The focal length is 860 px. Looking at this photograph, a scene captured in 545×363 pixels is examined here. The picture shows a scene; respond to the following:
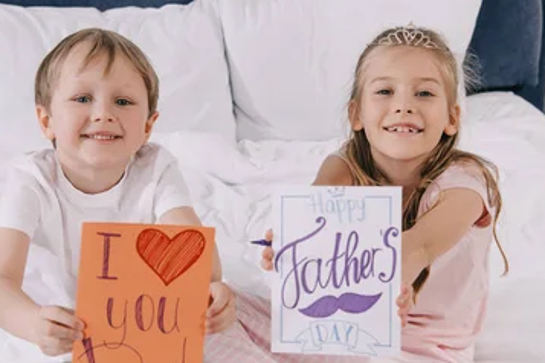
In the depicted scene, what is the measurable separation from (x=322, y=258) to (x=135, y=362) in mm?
280

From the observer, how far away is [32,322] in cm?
106

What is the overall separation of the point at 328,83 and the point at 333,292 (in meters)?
0.91

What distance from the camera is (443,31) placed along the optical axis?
6.61ft

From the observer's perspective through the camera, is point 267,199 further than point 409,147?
Yes

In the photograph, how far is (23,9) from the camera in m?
1.89

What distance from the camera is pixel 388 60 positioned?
131cm

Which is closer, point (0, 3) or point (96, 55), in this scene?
point (96, 55)

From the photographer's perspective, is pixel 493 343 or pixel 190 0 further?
pixel 190 0

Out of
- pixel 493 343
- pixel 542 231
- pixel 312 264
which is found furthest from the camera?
pixel 542 231

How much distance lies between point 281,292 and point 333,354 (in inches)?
5.2

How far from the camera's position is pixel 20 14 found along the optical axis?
6.14ft

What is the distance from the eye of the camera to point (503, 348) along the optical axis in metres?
1.38

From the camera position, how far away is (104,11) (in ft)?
6.54

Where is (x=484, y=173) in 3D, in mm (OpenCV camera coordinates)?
(323, -13, 1325)

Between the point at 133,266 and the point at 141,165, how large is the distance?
28 centimetres

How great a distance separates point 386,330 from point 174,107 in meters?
0.91

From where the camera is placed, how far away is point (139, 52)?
1.25 meters

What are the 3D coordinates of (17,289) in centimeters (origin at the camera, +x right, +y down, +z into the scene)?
(-34, 14, 113)

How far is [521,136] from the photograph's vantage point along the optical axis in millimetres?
2027

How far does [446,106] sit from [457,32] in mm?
784

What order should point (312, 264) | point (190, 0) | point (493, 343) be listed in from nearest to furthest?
point (312, 264) → point (493, 343) → point (190, 0)

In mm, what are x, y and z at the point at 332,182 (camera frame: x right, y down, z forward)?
(98, 1, 1416)
